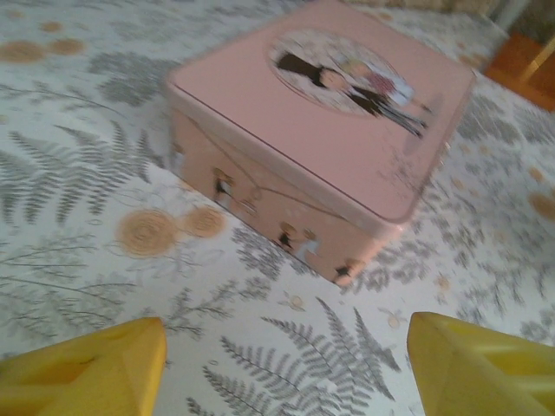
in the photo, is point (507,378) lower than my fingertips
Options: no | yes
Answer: yes
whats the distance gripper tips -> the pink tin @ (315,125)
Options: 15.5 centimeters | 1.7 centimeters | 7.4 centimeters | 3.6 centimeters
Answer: 15.5 centimeters
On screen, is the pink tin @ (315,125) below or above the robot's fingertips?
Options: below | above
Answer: above
